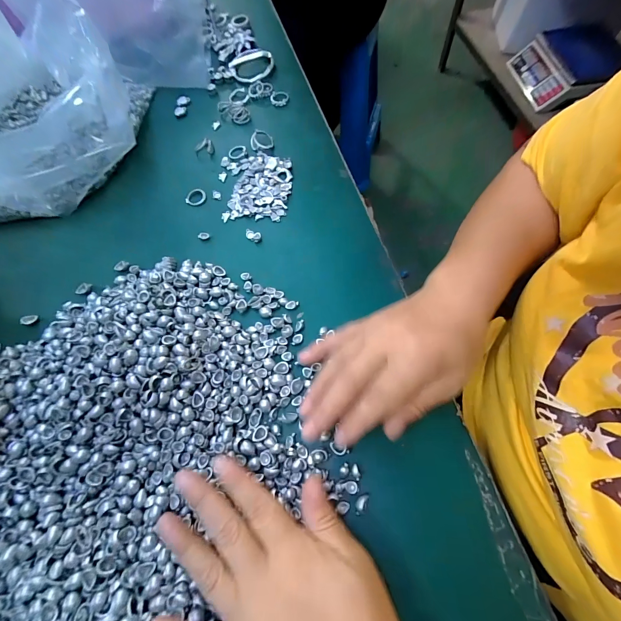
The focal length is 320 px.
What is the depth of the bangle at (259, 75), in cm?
43.1
